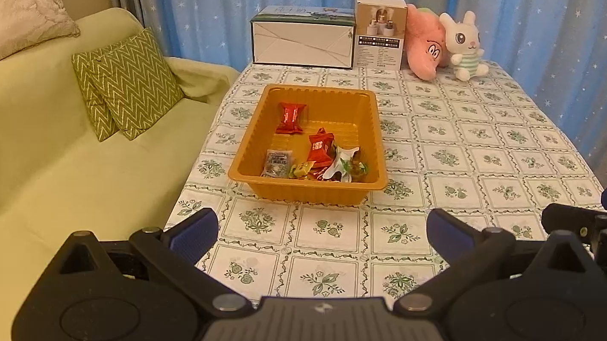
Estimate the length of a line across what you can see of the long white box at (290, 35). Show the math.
True size: about 26.9 cm
Edges: (251, 34), (353, 39)
Apparent size = sqrt((353 - 251)^2 + (39 - 34)^2) = 102 px
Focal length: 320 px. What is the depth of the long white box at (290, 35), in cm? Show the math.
Distance from the camera = focal length * true size / apparent size = 320 * 26.9 / 102 = 84.4 cm
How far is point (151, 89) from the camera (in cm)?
118.5
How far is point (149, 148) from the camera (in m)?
1.063
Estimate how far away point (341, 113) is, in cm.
62.9
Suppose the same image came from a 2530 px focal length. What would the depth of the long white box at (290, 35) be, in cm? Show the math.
Distance from the camera = focal length * true size / apparent size = 2530 * 26.9 / 102 = 667.2 cm
